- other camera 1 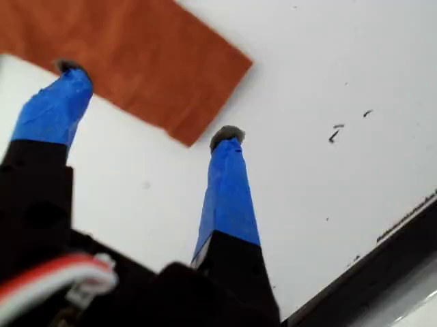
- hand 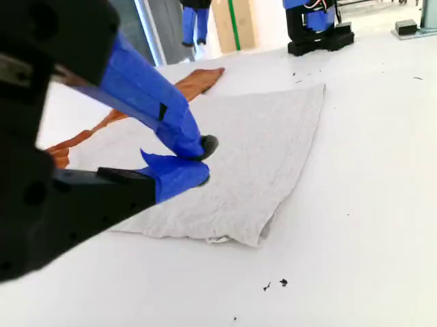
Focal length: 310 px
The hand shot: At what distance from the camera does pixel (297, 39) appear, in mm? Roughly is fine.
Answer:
690
